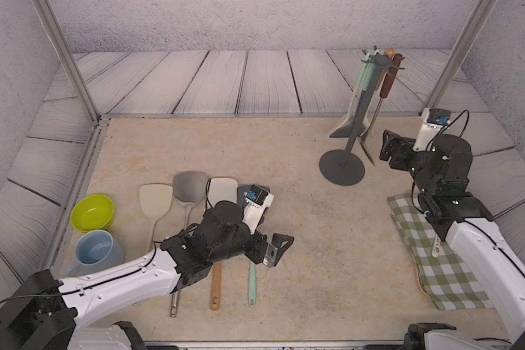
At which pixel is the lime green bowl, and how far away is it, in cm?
(92, 212), 97.8 cm
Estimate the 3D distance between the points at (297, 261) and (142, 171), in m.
0.534
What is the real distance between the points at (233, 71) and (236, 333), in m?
0.746
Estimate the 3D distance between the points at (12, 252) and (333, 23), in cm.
103.1
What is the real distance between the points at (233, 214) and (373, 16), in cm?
72.4
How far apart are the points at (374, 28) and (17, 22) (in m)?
0.952
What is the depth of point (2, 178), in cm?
79.3
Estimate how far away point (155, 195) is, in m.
0.995
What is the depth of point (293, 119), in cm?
123.5
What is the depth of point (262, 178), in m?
1.069
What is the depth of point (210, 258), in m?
0.640
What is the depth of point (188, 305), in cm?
83.4
